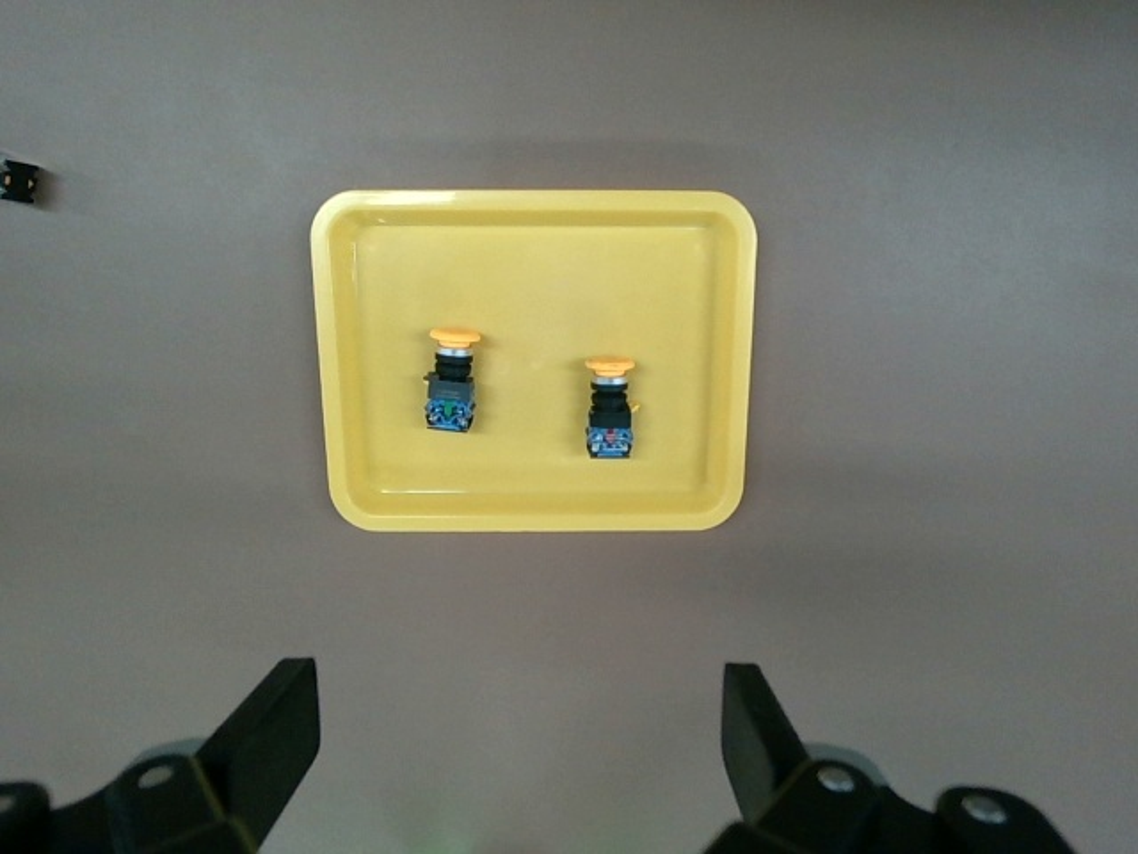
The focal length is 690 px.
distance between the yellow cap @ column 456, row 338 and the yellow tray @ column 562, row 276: 9.8 centimeters.
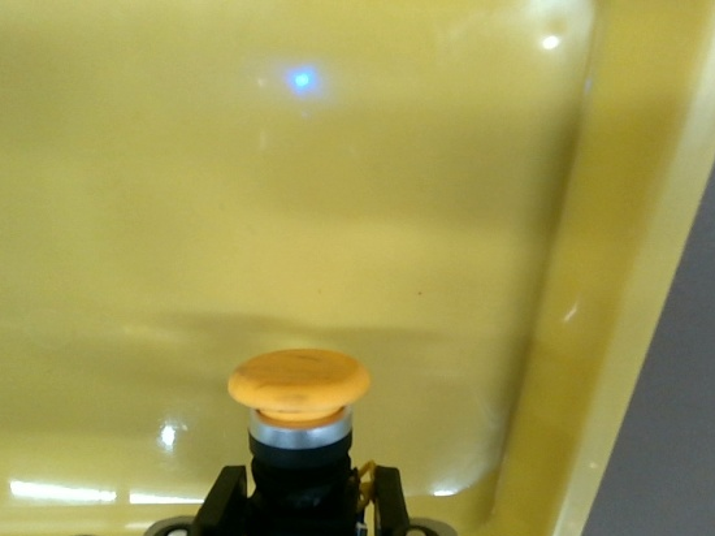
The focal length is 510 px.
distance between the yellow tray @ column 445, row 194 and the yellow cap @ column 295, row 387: 7.7 centimeters.
